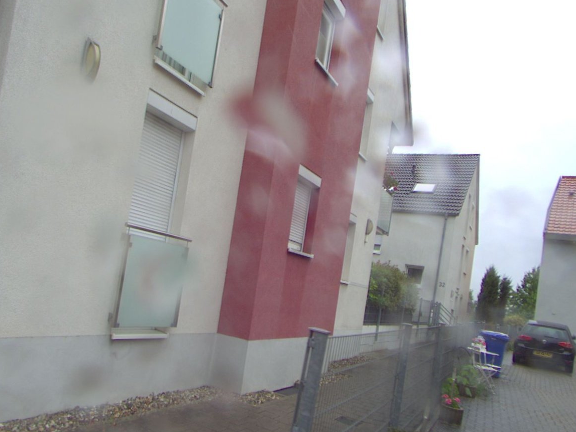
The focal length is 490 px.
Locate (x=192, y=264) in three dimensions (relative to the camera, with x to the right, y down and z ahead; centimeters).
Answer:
(-120, 58, 608)

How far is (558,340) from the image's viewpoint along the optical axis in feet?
53.7

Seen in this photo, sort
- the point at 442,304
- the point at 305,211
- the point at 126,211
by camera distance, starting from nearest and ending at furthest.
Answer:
the point at 126,211
the point at 305,211
the point at 442,304

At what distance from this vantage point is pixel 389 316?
1587cm

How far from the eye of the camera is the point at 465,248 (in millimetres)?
29057

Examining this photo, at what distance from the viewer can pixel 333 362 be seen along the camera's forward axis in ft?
35.5

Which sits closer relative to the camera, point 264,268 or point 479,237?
point 264,268

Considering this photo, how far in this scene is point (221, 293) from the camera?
264 inches

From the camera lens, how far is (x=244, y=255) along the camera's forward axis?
6.73 m

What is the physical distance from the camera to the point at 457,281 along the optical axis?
27.3 metres

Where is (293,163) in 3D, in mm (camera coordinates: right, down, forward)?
(68, -718, 7266)

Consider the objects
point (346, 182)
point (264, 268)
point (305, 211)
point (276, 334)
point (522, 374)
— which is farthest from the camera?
point (522, 374)

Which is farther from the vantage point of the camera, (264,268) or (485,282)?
(485,282)

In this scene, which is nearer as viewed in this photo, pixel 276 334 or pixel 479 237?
pixel 276 334

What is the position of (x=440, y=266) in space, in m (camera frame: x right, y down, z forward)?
(7.32, 2.39, 24.50)

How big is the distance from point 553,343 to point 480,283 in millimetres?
19681

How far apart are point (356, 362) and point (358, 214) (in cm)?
338

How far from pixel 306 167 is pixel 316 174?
1.29ft

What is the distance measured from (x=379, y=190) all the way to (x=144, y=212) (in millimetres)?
8586

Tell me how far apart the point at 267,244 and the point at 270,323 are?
1146 mm

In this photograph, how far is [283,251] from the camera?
716 cm

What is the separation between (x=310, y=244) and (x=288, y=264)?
0.93 meters

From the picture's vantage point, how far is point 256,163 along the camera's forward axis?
690 centimetres
